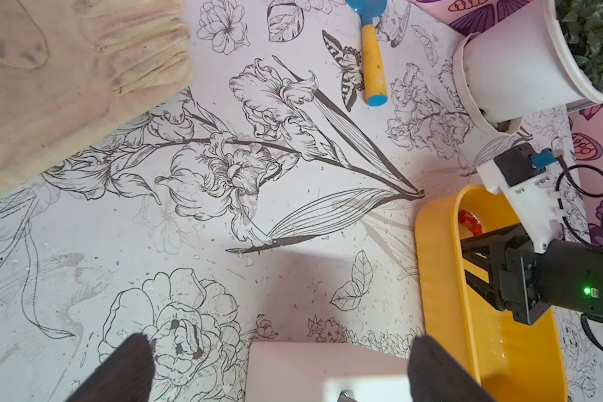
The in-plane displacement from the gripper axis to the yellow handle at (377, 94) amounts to 11.1 centimetres to the right and 3.2 centimetres down.
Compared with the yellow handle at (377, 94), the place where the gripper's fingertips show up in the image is lower.
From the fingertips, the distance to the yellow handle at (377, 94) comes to 35.2 centimetres.
